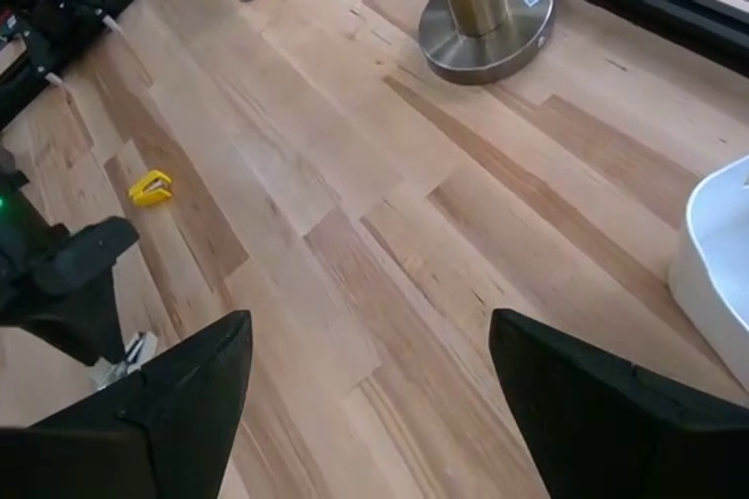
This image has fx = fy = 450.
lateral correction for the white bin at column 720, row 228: Right
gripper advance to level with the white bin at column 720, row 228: 130 mm
